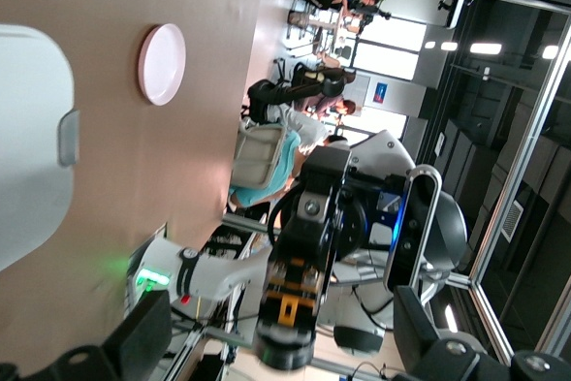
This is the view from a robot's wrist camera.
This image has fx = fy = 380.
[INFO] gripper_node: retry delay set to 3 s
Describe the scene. A robot arm with a dark gripper stands beside a brown tabletop in a large indoor workspace, and the view is turned sideways. A round, flat item and part of a white object with a grey tab are on the table. People, chairs and bright windows are in the background.
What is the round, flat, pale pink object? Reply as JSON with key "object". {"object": "plate"}
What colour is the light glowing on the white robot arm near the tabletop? The light is green.
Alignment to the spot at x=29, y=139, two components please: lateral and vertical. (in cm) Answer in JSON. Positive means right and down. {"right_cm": -26.1, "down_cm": -5.8}
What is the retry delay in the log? The retry delay is 3 s.
